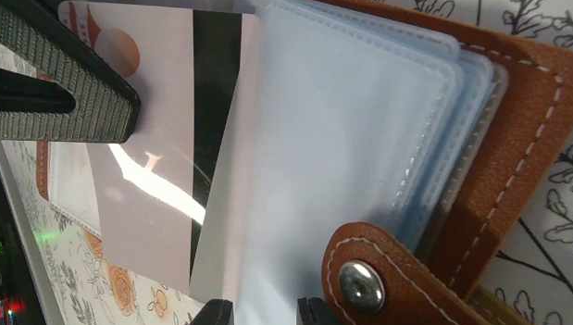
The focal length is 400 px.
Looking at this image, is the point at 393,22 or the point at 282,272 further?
the point at 282,272

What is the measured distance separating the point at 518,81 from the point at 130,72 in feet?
0.294

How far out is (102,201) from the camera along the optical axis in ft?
0.408

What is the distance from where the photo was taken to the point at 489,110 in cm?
6.5

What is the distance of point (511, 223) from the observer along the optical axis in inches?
2.57

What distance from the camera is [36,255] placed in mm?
318

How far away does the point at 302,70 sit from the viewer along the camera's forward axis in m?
0.087

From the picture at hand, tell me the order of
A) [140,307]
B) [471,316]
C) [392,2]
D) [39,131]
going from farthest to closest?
1. [140,307]
2. [39,131]
3. [392,2]
4. [471,316]

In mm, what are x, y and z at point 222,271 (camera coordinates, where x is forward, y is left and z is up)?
(116, 19, -32)

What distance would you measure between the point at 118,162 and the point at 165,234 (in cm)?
2.6

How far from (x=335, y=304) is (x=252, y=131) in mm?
46

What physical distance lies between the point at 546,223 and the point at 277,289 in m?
0.062

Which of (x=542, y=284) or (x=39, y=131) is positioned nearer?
(x=542, y=284)

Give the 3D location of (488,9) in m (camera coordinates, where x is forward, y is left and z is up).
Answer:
(0.070, -0.034, 0.026)

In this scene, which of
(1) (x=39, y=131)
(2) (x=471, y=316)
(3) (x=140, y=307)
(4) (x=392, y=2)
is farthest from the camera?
(3) (x=140, y=307)

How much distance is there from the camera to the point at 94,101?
102 millimetres

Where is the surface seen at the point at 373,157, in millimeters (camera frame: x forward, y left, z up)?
(77, -16, 1)

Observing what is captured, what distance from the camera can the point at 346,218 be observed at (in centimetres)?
8.3

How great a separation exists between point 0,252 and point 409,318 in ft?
1.237

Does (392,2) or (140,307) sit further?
(140,307)

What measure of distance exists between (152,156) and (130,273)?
95mm

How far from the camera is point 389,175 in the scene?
7.4 centimetres

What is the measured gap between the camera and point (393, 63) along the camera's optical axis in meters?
0.071
